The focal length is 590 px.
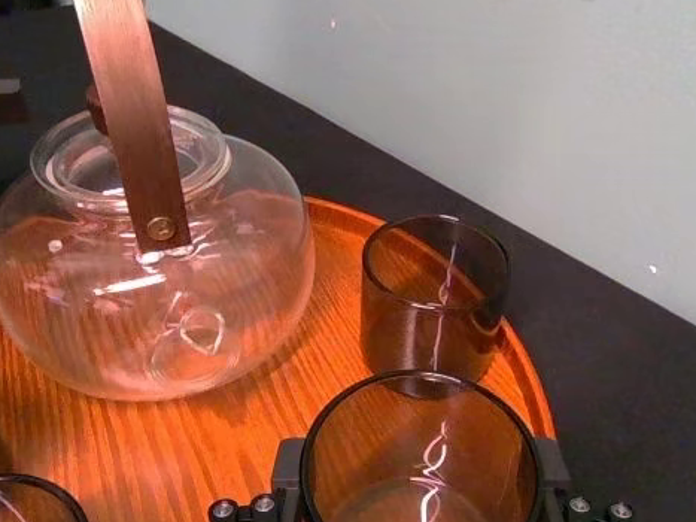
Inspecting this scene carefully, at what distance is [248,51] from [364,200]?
0.260 metres

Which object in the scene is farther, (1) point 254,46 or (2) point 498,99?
(1) point 254,46

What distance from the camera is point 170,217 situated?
21.1 centimetres

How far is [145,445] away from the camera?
25.2 cm

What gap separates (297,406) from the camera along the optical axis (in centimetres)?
26.8

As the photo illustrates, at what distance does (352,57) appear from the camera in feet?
1.537

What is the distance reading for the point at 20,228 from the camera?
245 millimetres

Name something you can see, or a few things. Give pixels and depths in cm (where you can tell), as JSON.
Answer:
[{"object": "wooden tray", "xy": [187, 466], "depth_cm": 24.4}, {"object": "smoky cylindrical glass", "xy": [416, 451]}, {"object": "clear teapot", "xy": [140, 273]}]

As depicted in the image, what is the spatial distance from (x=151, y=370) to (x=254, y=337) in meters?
0.043

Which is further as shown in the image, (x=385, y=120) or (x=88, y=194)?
(x=385, y=120)

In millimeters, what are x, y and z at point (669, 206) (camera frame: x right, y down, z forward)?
(177, -30, 310)

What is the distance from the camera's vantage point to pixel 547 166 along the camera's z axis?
36.3 cm

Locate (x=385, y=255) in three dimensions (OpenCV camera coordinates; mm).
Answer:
(18, -2, 275)

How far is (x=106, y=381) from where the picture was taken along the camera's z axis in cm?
24.4

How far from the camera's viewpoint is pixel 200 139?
26.9 centimetres

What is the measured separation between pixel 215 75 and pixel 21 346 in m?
0.398

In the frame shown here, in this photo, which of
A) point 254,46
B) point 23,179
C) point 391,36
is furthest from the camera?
point 254,46

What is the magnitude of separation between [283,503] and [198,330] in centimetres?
10.0
